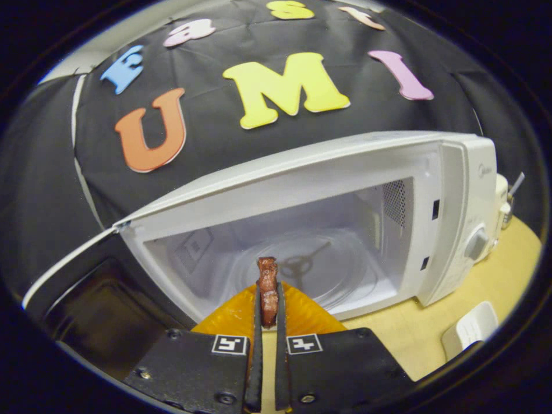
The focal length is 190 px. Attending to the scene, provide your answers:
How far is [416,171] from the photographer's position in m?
0.124

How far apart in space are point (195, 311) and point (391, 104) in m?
0.787

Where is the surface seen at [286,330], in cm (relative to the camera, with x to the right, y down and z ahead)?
(0.7, 7.2, 7.6)

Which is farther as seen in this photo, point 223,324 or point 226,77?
point 226,77

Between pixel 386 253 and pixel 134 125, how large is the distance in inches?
29.63

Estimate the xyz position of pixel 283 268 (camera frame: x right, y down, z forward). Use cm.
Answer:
(1.6, 12.8, 32.9)

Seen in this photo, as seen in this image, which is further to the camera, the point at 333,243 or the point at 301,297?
the point at 333,243

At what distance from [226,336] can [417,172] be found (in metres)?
0.186

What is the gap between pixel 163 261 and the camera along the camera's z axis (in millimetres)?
173

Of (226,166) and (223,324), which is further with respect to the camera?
(226,166)

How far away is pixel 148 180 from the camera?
0.498 m

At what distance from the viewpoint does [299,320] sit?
0.284 ft

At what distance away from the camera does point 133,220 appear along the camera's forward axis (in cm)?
14.1

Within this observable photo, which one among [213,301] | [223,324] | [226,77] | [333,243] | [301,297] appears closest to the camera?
[223,324]

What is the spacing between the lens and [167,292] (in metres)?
0.168

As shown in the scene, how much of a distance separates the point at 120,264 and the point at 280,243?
331 mm

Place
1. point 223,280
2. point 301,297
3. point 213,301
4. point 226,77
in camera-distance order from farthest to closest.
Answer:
point 226,77
point 223,280
point 213,301
point 301,297

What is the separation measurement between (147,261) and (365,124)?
0.651m

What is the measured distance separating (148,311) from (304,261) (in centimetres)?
27.7

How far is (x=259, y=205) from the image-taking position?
0.136 m

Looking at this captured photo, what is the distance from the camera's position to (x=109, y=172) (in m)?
0.439

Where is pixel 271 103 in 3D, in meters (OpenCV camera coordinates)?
(-0.007, -0.355, 0.484)

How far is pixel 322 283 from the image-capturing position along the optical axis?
0.863ft
